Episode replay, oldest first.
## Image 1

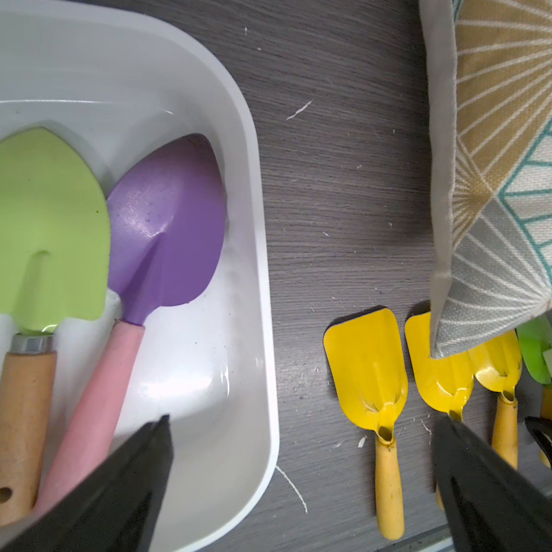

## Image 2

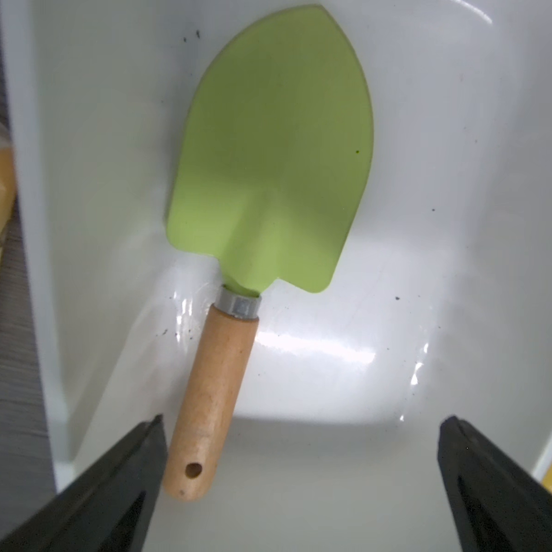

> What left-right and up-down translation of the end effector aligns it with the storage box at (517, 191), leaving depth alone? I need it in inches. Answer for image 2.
3.7 to the right, then 2.2 up
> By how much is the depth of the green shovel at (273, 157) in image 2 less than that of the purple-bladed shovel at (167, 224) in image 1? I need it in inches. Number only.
2.4
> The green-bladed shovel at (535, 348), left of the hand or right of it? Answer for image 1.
right
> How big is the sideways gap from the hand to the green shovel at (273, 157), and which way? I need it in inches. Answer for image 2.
0.3 to the left
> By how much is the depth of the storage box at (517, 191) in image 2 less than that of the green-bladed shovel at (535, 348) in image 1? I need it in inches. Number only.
7.5
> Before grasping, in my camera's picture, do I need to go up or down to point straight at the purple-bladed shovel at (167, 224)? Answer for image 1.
up
